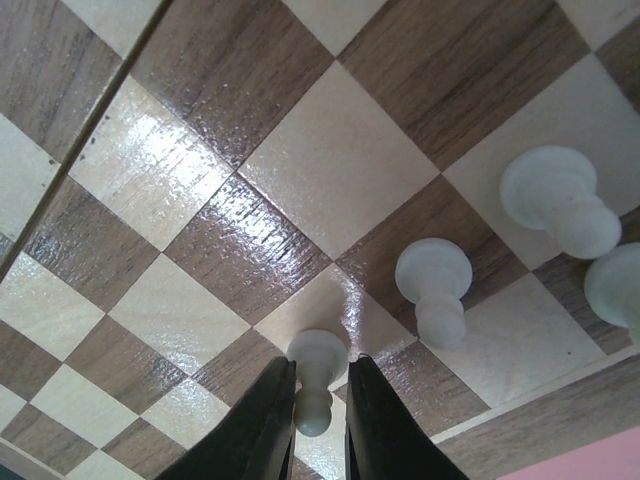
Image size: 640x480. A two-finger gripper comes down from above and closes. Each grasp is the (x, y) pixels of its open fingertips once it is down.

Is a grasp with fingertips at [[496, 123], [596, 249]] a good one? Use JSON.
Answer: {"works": true}

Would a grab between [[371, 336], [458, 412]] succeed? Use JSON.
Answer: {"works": false, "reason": "misses"}

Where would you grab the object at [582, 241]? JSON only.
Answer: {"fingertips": [[482, 99], [599, 273]]}

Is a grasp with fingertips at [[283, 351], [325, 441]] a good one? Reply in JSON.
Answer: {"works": false, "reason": "misses"}

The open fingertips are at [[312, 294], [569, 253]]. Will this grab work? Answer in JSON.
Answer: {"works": false, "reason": "blocked"}

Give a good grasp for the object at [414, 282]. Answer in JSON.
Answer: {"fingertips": [[358, 288], [512, 267]]}

